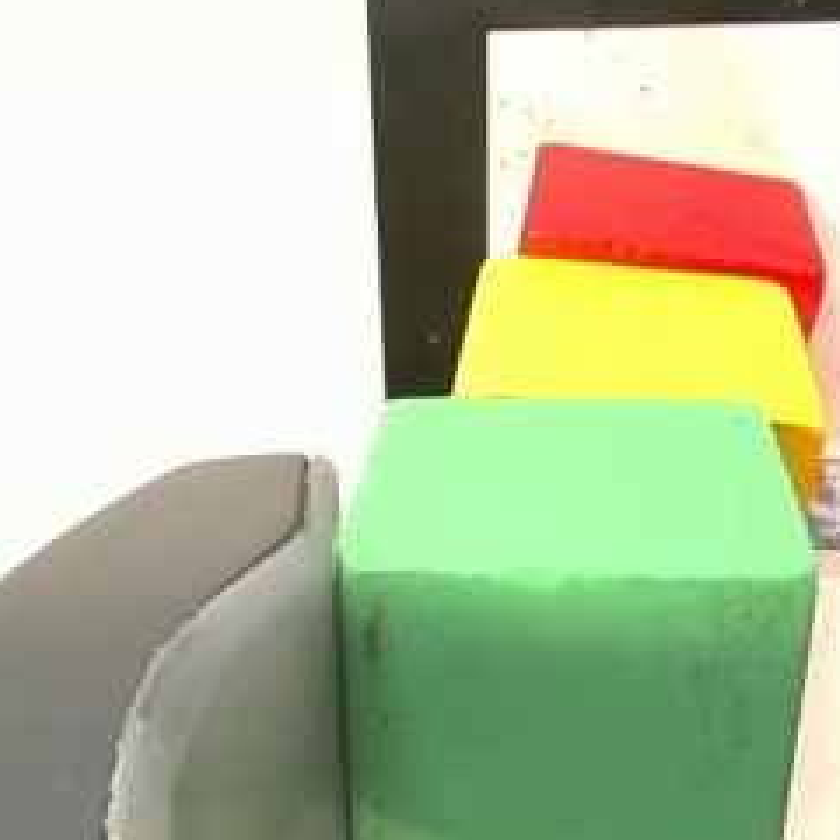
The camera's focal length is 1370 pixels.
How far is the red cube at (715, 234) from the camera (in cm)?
18.8
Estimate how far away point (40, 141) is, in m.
0.226
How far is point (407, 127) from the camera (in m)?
0.214
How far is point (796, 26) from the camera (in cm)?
19.6
